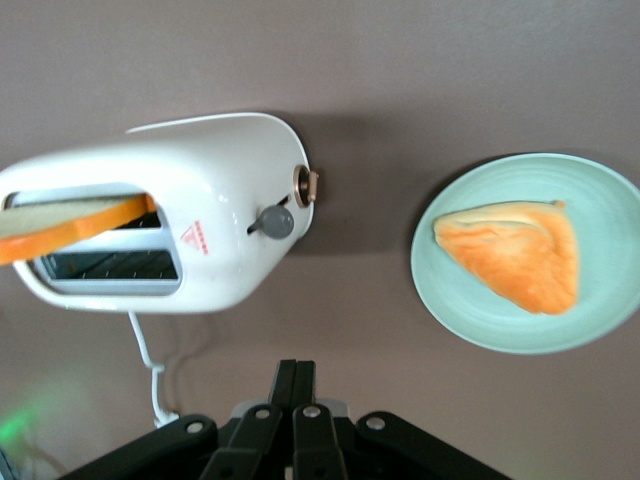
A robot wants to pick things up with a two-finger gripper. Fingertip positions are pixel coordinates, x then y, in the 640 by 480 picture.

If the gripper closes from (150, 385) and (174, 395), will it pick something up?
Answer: Yes

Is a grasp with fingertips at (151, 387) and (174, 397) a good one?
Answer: Yes

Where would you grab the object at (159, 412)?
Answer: [[151, 380], [174, 390]]

